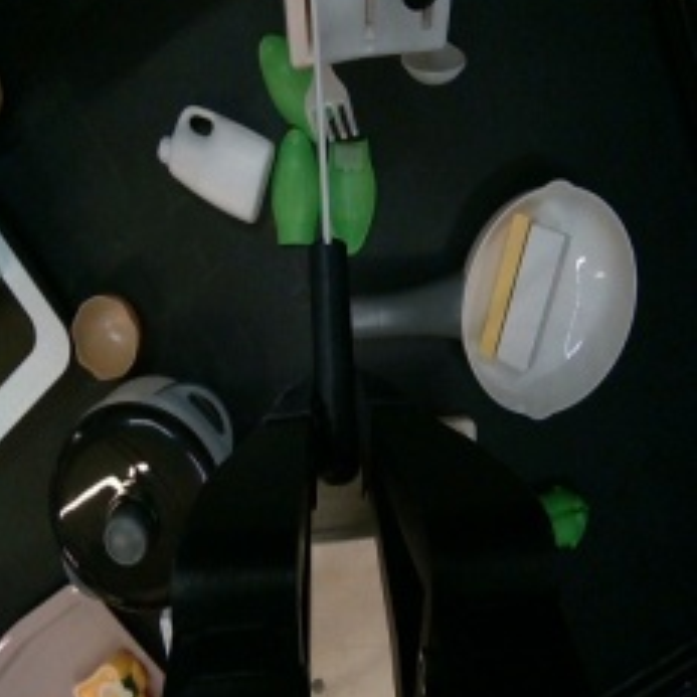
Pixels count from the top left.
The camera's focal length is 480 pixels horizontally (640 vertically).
Q: Along its longest axis, how long is the white bottle, in mm? Tell me briefly.
A: Around 65 mm, longest side.
Q: Pick the nearer of the cleaver and the white plate. Answer in a sentence.
A: That's the cleaver.
